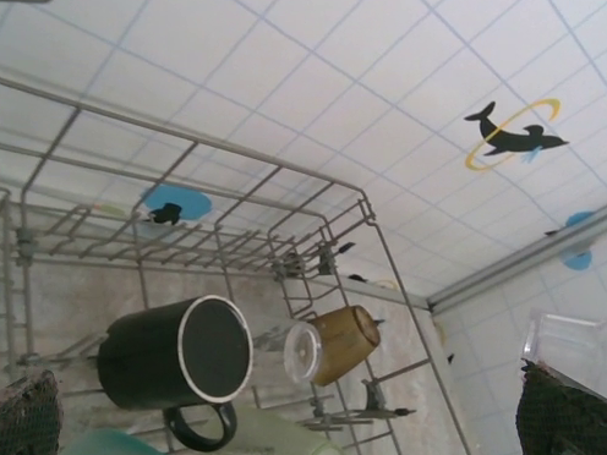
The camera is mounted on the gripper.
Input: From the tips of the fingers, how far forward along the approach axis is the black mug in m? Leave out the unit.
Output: 0.181
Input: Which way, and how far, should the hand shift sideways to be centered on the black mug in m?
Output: left 0.079
